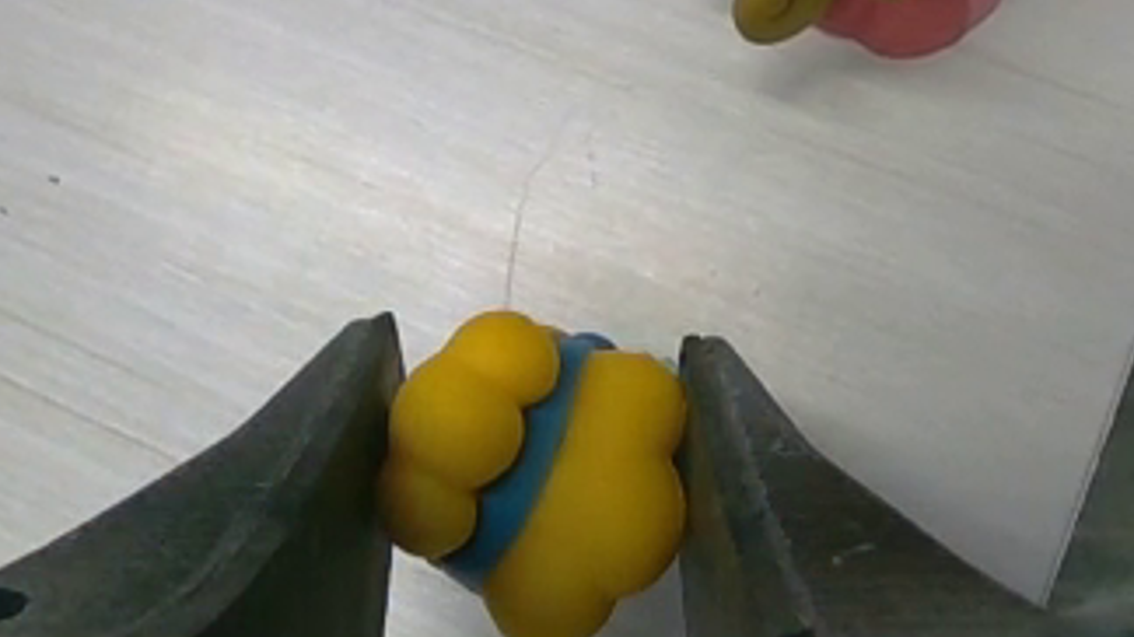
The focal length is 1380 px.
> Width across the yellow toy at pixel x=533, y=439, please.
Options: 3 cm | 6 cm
3 cm
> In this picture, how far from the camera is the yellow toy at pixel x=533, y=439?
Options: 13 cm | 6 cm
13 cm
